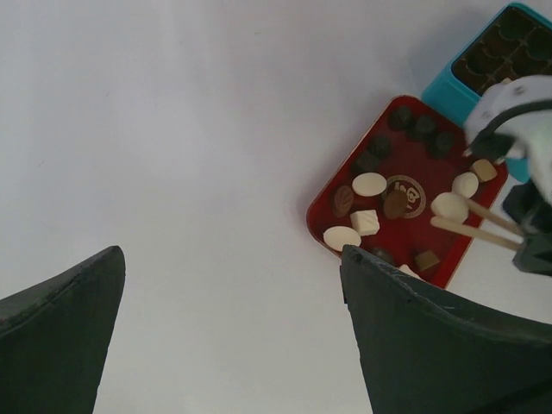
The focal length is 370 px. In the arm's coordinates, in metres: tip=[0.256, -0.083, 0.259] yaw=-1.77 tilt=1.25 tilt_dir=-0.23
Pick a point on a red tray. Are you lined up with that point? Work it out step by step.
Red tray: pixel (407, 236)
Spot straight below the gripper: (214, 312)
Error right in the picture ≈ 0.221 m
Error up in the picture ≈ 0.083 m
Picture right, in the arm's axes = (cos(yaw), sin(yaw)) = (cos(-1.77), sin(-1.77)) = (-0.198, -0.980)
Picture up, in the arm's axes = (-sin(yaw), cos(yaw)) = (0.980, -0.198)
Move = error right × picture right + error up × picture up = 0.221 × (-0.198, -0.980) + 0.083 × (0.980, -0.198) = (0.038, -0.233) m
New position = tip + move = (0.256, -0.083) + (0.038, -0.233) = (0.294, -0.316) m
Length of the move = √(0.038² + (-0.233)²) = 0.236 m
Lined up (within 0.02 m)? 0.236 ≥ 0.02, so no
